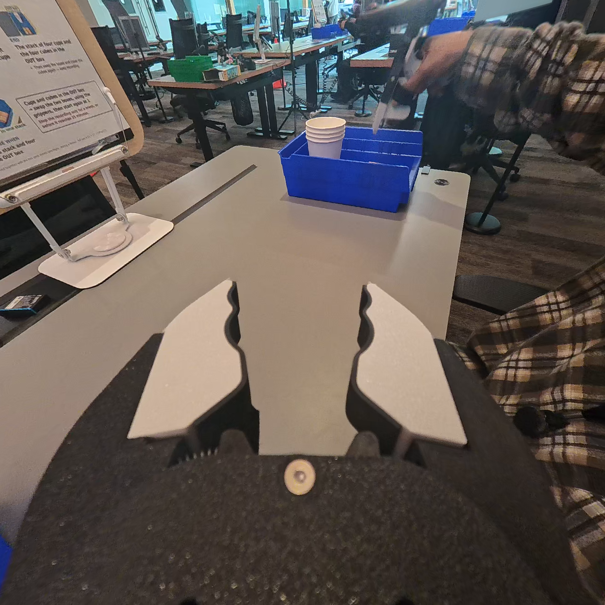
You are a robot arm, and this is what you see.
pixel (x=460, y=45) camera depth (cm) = 38.2
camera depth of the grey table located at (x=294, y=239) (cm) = 51.7
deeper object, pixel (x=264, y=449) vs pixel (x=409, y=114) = pixel (x=409, y=114)
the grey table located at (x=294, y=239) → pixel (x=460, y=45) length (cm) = 38.6
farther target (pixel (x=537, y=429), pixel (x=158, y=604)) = pixel (x=537, y=429)
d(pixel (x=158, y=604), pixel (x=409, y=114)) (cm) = 62.7
